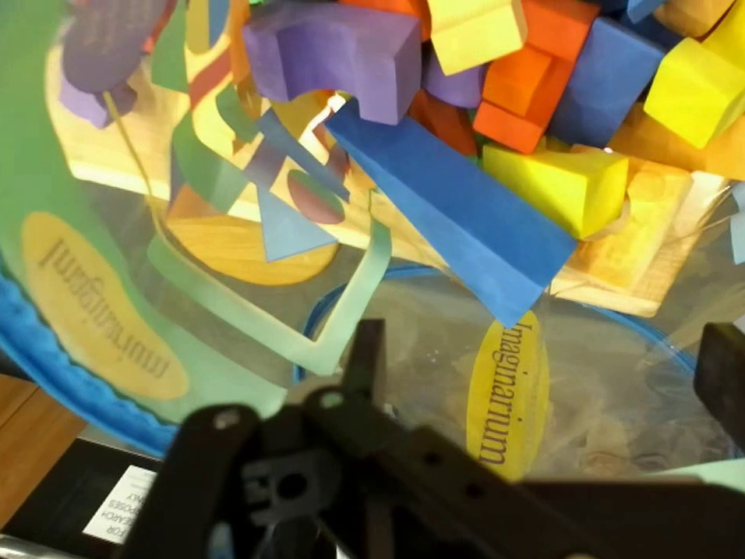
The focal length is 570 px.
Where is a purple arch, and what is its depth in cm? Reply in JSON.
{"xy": [337, 48], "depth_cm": 26.5}
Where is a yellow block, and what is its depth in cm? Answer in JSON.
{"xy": [559, 183], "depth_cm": 29.6}
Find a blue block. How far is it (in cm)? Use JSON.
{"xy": [450, 212], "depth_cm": 29.8}
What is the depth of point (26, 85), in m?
0.154
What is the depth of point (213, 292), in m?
0.254
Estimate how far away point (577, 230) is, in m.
0.304
